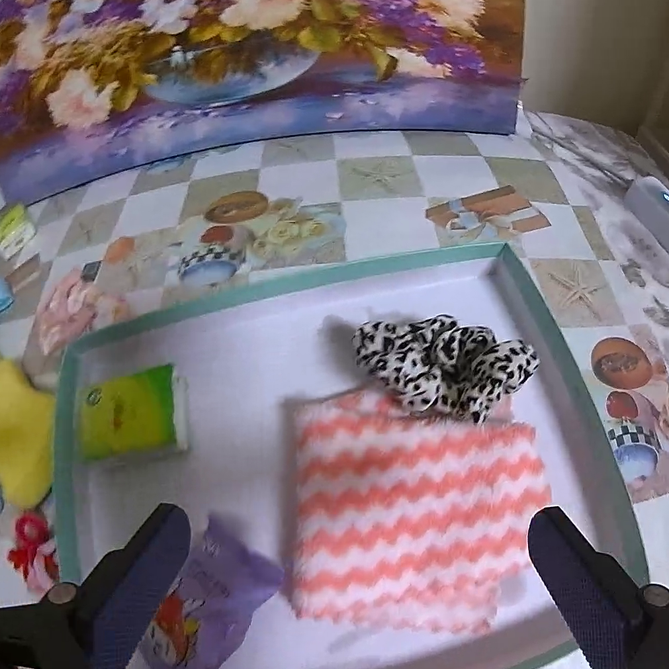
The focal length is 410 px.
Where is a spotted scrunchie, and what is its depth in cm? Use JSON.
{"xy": [438, 364], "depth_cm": 19.8}
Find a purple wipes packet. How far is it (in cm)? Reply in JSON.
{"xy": [202, 618], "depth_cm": 14.2}
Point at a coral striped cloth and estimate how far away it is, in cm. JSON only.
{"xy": [415, 514], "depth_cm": 17.8}
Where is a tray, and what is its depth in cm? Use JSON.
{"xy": [254, 349], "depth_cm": 23.5}
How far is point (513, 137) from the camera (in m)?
0.333
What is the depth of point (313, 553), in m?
0.166
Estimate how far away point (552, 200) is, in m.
0.293
